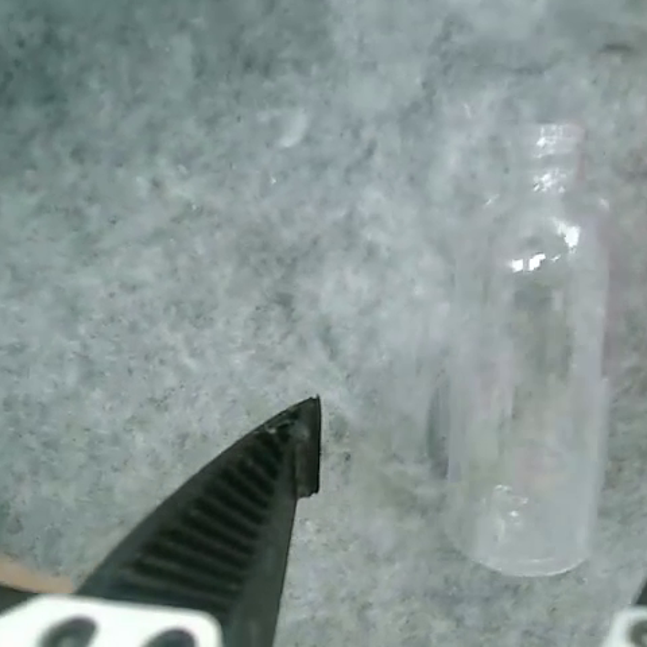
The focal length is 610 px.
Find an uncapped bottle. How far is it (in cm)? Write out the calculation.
Pixel: (529, 363)
Edges: (525, 575), (529, 127)
Span in pixels = sqrt((529 - 525)^2 + (575 - 127)^2) = 448 px
Real span: about 14.5 cm
Distance = focal length * real span / span in pixels = 610 * 14.5 / 448 = 19.7 cm
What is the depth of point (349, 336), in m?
0.173
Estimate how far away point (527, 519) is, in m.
0.201
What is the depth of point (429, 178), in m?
0.162
